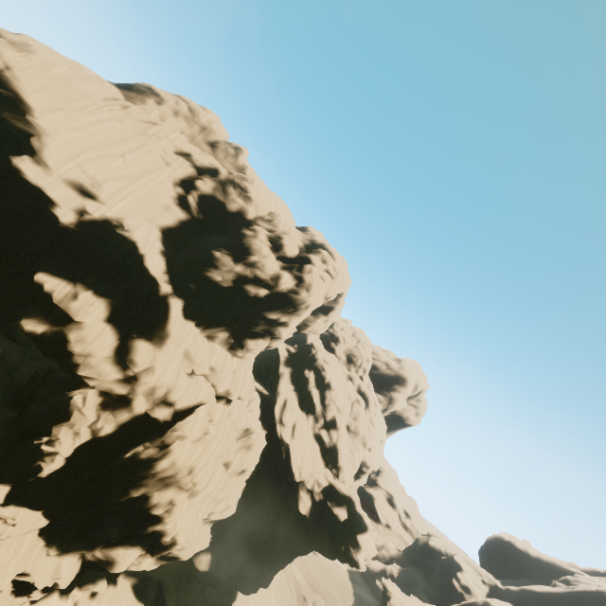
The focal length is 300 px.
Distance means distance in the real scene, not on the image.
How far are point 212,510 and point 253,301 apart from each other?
877 inches

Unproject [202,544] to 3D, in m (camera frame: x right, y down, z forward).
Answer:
(-10.30, 24.71, 30.95)

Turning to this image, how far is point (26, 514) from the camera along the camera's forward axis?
736 inches

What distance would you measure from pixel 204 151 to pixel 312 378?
3553 centimetres

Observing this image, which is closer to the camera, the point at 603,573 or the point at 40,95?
the point at 40,95

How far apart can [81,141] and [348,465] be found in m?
47.3

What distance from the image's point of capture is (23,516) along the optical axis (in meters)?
18.5

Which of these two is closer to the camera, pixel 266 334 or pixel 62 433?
pixel 62 433

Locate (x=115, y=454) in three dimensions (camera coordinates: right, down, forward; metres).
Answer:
(-13.21, 10.68, 21.30)

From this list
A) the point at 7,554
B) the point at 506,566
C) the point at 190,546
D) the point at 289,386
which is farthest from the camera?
the point at 506,566

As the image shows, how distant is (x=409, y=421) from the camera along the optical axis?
78.4m

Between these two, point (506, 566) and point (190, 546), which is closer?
point (190, 546)

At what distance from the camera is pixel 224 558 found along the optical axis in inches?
1315

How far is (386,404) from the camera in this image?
2749 inches

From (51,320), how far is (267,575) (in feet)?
122

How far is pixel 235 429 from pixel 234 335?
8.74 m

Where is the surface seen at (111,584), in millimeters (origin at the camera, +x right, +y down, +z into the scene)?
(-16957, 24913, 26797)

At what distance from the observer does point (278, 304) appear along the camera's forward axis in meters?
29.7

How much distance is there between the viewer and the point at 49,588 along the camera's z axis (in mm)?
20453

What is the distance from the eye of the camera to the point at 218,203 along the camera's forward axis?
108 ft

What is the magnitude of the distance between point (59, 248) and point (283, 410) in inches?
1244

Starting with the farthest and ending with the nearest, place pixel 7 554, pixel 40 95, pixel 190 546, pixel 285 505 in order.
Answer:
pixel 285 505, pixel 190 546, pixel 40 95, pixel 7 554

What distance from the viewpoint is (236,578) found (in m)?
35.1
